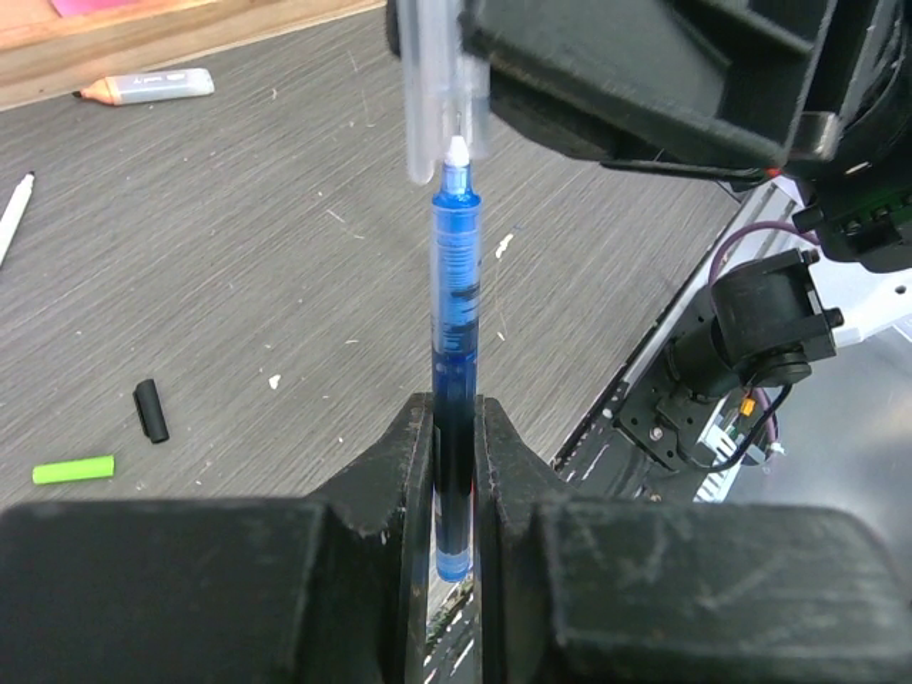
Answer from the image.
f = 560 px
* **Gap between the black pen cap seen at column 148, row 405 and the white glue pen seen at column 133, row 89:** 9 inches
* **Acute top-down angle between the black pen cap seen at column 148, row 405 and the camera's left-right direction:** 65 deg
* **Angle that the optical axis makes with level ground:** 61 deg
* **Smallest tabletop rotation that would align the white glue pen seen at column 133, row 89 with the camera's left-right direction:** 27 deg
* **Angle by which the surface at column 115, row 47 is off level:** 86 deg
